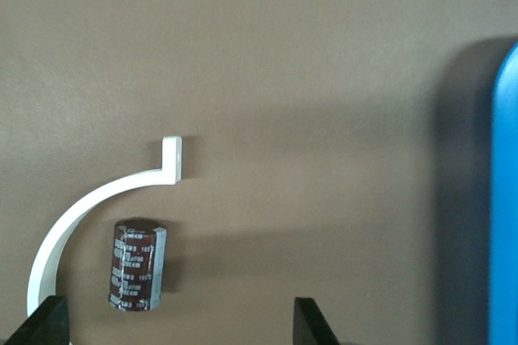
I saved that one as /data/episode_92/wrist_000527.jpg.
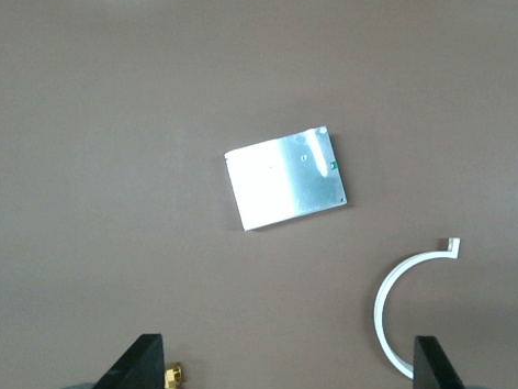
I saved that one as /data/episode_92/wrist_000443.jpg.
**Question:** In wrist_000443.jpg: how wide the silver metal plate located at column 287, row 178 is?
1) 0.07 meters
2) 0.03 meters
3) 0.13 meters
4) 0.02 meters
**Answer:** 3

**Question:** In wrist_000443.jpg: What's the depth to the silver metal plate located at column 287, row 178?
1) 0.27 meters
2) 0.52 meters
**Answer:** 2

